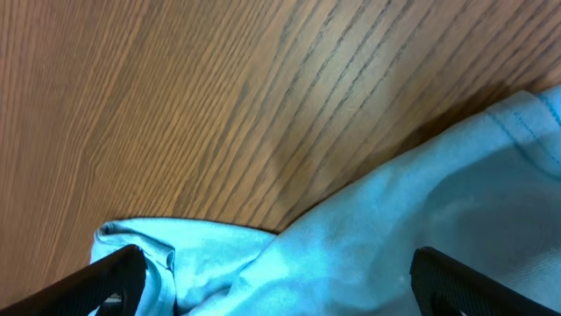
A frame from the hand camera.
**Question:** Depth estimate for the surface at (237, 232), please. Measure in inches.
**Answer:** 8.2 inches

**Question:** How far into the scene is the surface at (60, 34), counting from the camera? Measure in inches.
**Answer:** 9.3 inches

**Question:** Which one is farther, camera-wise: the surface at (290, 202) or the surface at (410, 19)?
**Answer:** the surface at (290, 202)

**Question:** Taking 3 inches as the threshold, is the surface at (252, 26) beyond it from the camera? Reply YES or NO.
**Answer:** YES

**Question:** Range to the surface at (336, 69)? Measure in inches.
**Answer:** 6.2 inches

